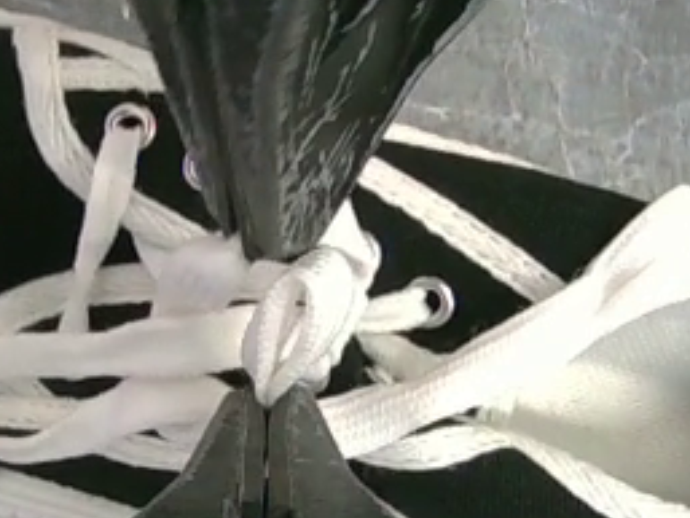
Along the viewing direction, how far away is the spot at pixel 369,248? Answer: Looks like 0.170 meters.
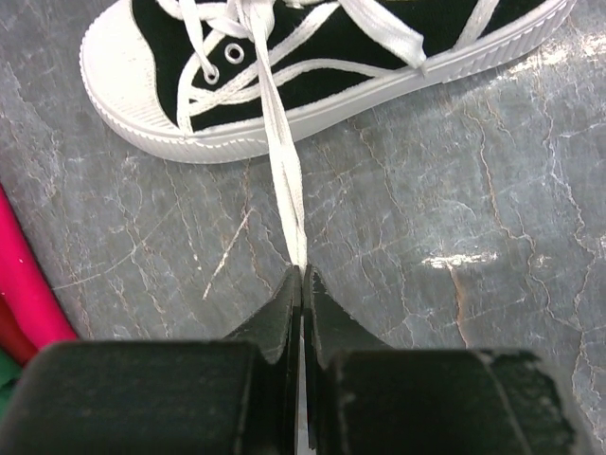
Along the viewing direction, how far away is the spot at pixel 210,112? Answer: Looks like 0.182 meters.
